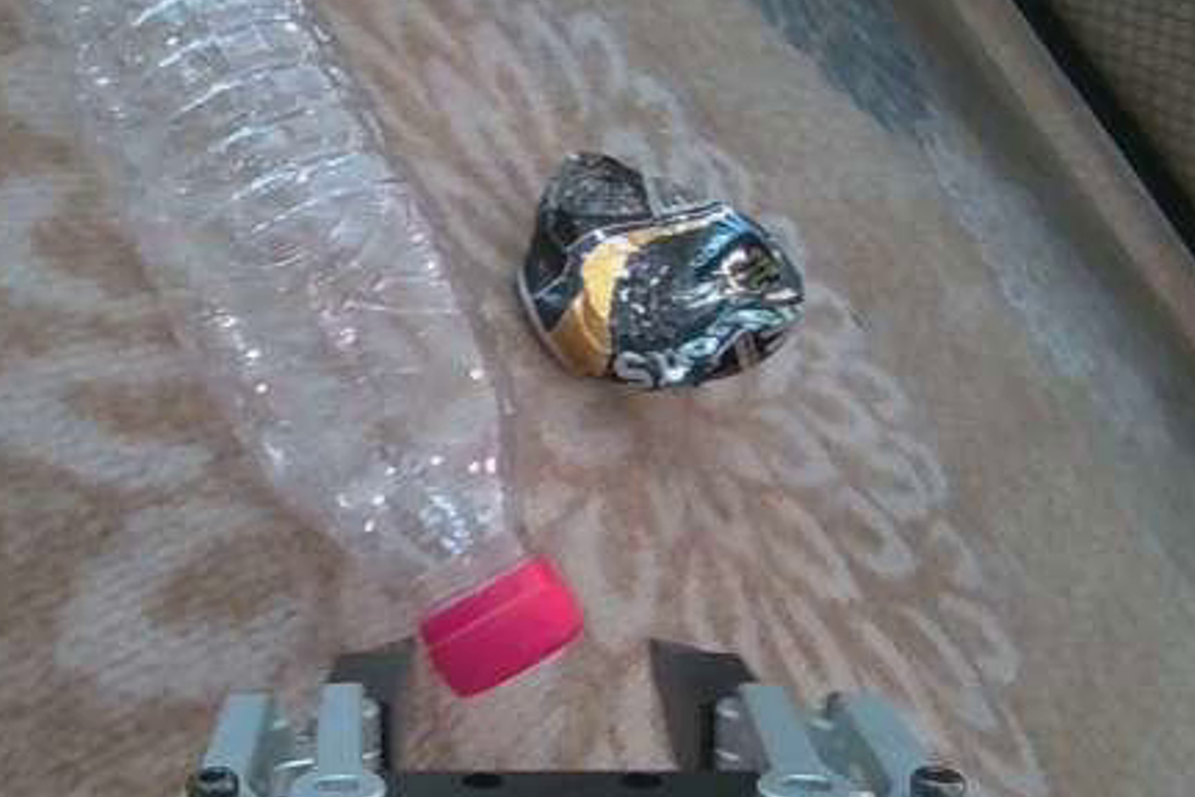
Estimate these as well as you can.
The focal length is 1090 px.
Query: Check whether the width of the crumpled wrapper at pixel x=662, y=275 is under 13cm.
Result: yes
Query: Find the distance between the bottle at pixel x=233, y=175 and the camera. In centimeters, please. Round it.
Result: 21cm
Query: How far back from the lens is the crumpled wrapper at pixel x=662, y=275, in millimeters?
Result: 348mm
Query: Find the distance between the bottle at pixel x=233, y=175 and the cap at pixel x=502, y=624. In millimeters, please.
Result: 102mm
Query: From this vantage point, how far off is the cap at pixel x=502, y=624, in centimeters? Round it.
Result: 20cm
